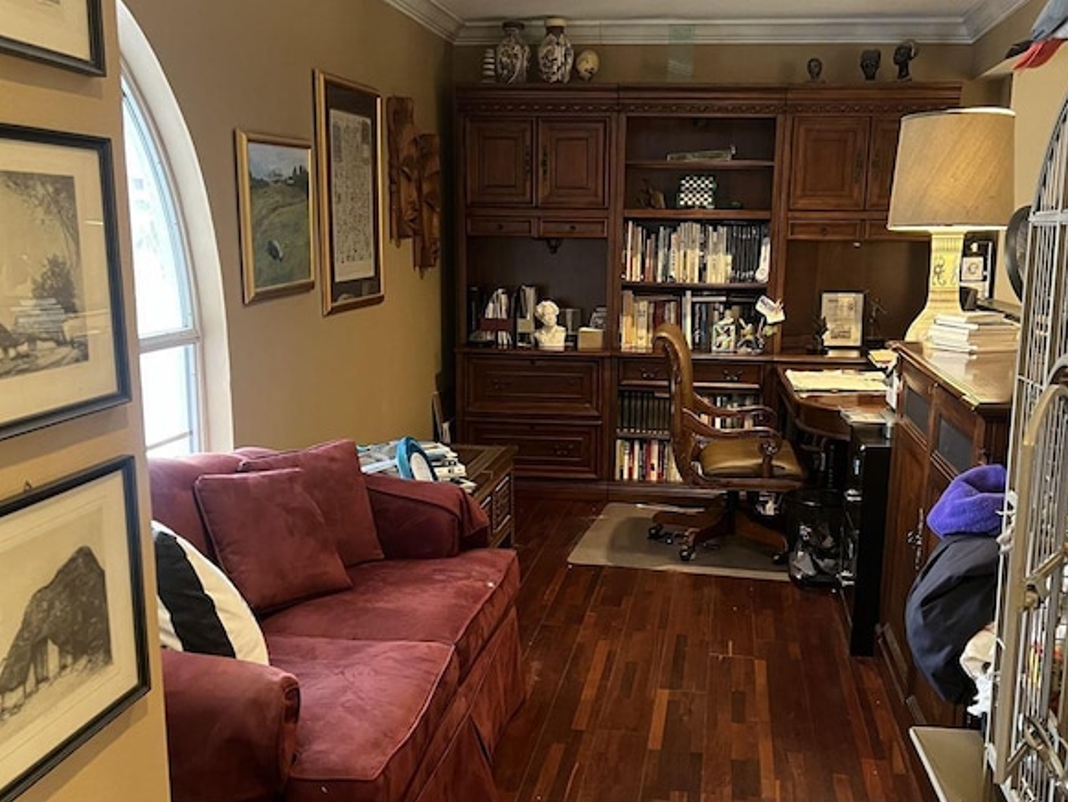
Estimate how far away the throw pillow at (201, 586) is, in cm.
236.9
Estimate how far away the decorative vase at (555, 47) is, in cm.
594.1
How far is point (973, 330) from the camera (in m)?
3.314
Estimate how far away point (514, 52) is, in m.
5.965
